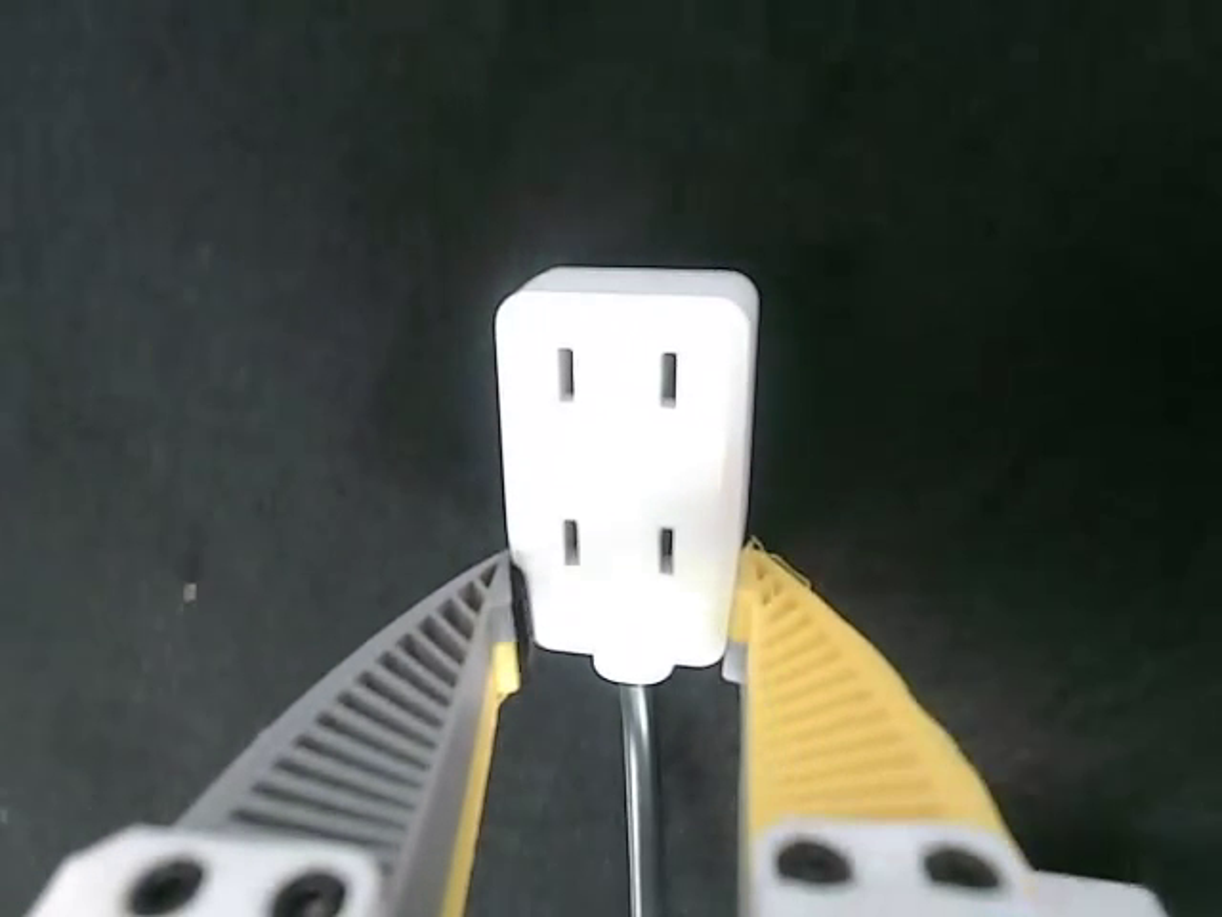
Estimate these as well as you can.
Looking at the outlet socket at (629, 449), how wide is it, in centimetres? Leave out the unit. 3.0
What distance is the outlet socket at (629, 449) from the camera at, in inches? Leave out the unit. 4.0
